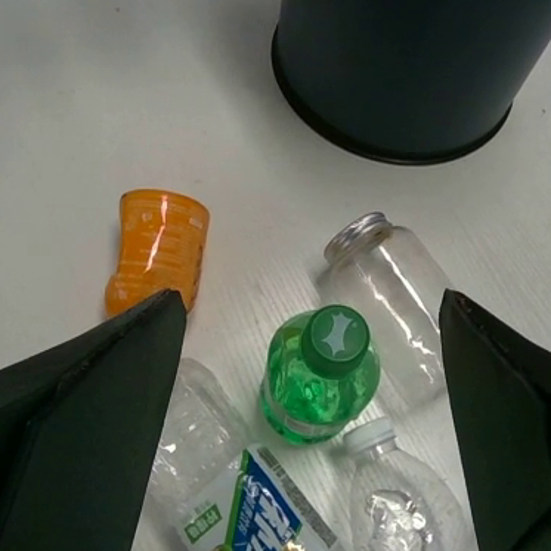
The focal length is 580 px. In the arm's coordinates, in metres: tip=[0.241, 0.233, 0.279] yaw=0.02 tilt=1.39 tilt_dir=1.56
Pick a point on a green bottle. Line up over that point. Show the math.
Green bottle: pixel (324, 371)
Going straight down, the gripper lands at: (270, 442)
Error right in the picture ≈ 0.018 m
Error up in the picture ≈ 0.017 m
Picture right, in the arm's axes = (cos(yaw), sin(yaw)) = (cos(0.02), sin(0.02)) = (1.000, 0.020)
Picture up, in the arm's axes = (-sin(yaw), cos(yaw)) = (-0.020, 1.000)
Move = error right * picture right + error up * picture up = 0.018 * (1.000, 0.020) + 0.017 * (-0.020, 1.000) = (0.018, 0.017) m
Target = tip + move = (0.241, 0.233) + (0.018, 0.017) = (0.259, 0.250) m
Distance to move = sqrt(0.018^2 + 0.017^2) = 0.025 m
Already lined up (within 0.02 m)? 0.025 >= 0.02, so no
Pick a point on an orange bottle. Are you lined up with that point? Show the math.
Orange bottle: pixel (166, 223)
Going straight down, the gripper lands at: (270, 442)
Error right in the picture ≈ -0.077 m
Error up in the picture ≈ 0.134 m
Picture right, in the arm's axes = (cos(yaw), sin(yaw)) = (cos(0.02), sin(0.02)) = (1.000, 0.020)
Picture up, in the arm's axes = (-sin(yaw), cos(yaw)) = (-0.020, 1.000)
Move = error right * picture right + error up * picture up = -0.077 * (1.000, 0.020) + 0.134 * (-0.020, 1.000) = (-0.080, 0.132) m
Target = tip + move = (0.241, 0.233) + (-0.080, 0.132) = (0.161, 0.365) m
Distance to move = sqrt((-0.080)^2 + 0.132^2) = 0.154 m
Lined up (within 0.02 m)? 0.154 >= 0.02, so no
